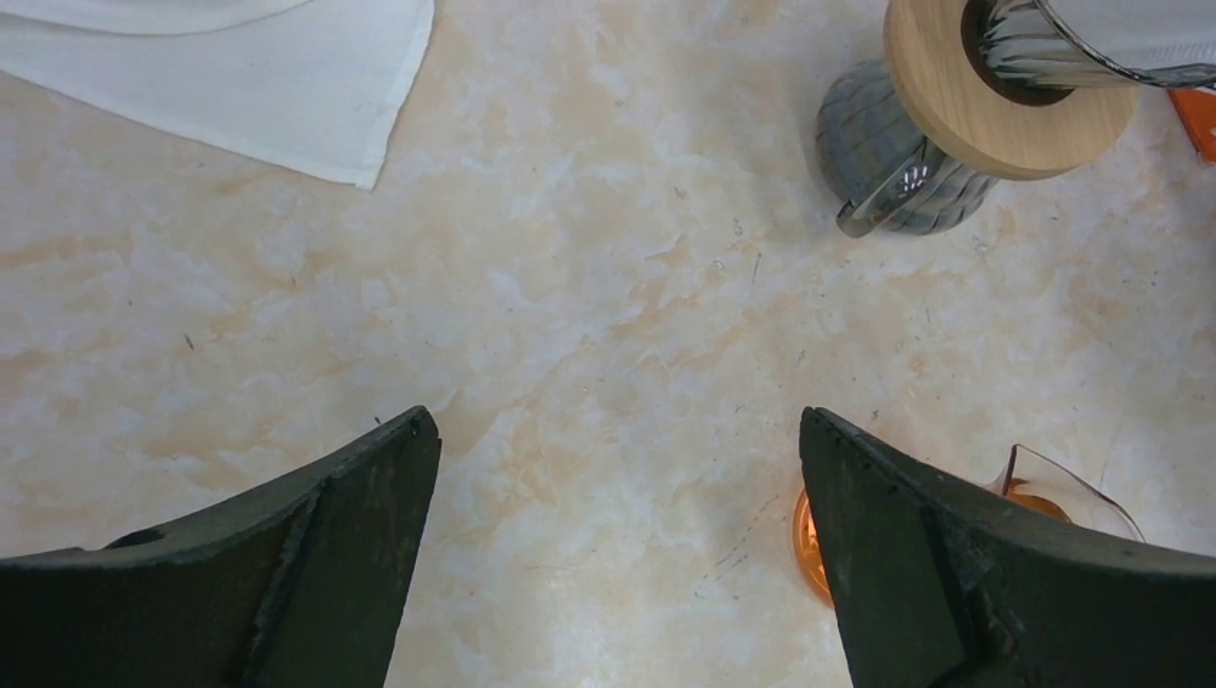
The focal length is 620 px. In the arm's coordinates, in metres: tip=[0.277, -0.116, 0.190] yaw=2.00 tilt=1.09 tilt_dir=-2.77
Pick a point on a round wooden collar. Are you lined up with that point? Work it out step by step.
Round wooden collar: pixel (1024, 142)
Spot straight below the gripper: (577, 454)
Offset right in the picture: about 0.183 m
Offset up in the picture: about 0.128 m
Picture right, in the arm's axes = (cos(yaw), sin(yaw)) = (cos(2.00), sin(2.00)) = (-0.416, 0.909)
Picture up, in the arm's axes = (-sin(yaw), cos(yaw)) = (-0.909, -0.416)
Move = offset right * picture right + offset up * picture up = 0.183 * (-0.416, 0.909) + 0.128 * (-0.909, -0.416) = (-0.192, 0.113) m
New position = tip + move = (0.277, -0.116) + (-0.192, 0.113) = (0.085, -0.003) m
Distance to move = sqrt((-0.192)^2 + 0.113^2) = 0.223 m
Lined up (within 0.02 m)? 0.223 >= 0.02, so no
